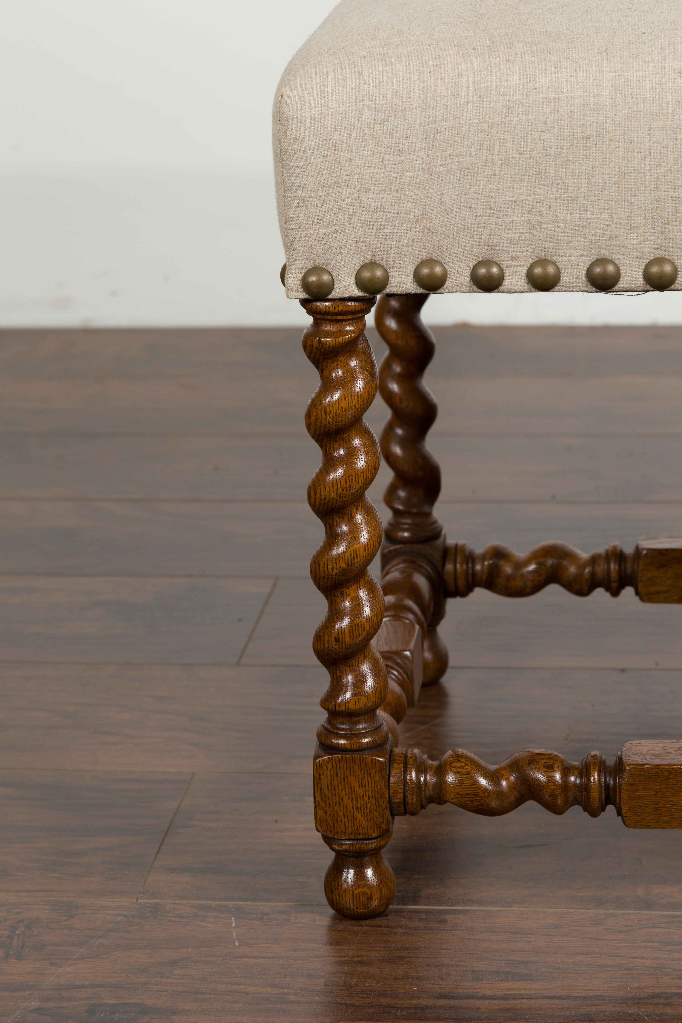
[request] The square block joint located at (352, 793) less wide than 1.8 centimetres? Answer yes or no.
[reply] no
[request] What's the camera depth reading for the oak barley twist leg located at (348, 616) in centimetres? Digits only.
[reply] 107.6
[request] the turned ball foot located at (359, 882) how wide
[centimetres] Digits only.
[reply] 4.1
[request] Taking depth into account, what's the distance between the turned ball foot located at (359, 882) and the square block joint located at (352, 793) in centimetres? Digits only.
[reply] 5.6
[request] Quick question, how long is the oak barley twist leg located at (348, 616) in centimetres? Digits only.
[reply] 34.4
